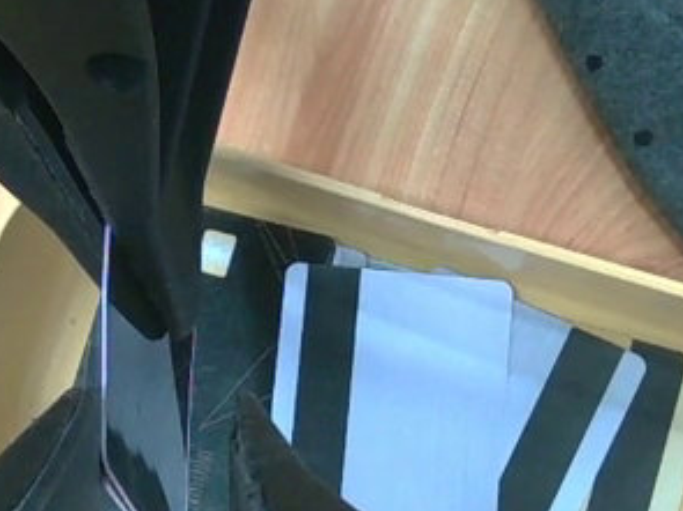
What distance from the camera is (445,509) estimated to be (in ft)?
0.773

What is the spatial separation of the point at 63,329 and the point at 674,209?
152 mm

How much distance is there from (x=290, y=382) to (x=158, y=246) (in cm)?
8.5

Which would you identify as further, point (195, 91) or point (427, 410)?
point (427, 410)

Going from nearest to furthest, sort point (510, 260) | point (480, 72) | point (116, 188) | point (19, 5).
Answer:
point (19, 5) → point (116, 188) → point (510, 260) → point (480, 72)

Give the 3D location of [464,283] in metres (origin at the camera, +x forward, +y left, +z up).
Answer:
(0.244, -0.028, -0.007)

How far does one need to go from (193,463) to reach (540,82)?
130 mm

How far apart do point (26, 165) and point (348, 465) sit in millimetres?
121

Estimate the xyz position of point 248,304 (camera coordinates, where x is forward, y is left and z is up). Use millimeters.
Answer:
(247, 24, -12)

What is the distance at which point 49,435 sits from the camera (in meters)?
0.118

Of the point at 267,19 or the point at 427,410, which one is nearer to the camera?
the point at 427,410

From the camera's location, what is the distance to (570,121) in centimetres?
26.2

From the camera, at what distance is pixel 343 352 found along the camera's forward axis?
242 mm

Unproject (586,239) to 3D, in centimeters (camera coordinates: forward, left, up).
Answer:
(25.6, -5.9, 0.4)

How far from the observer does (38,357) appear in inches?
9.80

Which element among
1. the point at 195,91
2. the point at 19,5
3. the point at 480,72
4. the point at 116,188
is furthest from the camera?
the point at 480,72

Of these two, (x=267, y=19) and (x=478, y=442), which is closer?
(x=478, y=442)

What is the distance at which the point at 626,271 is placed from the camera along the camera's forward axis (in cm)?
20.9

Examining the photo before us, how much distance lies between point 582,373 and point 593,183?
0.049 meters

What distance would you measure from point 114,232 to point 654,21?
14.2 cm

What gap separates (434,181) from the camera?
0.860 feet

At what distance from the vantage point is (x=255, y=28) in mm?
272

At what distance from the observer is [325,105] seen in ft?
0.875
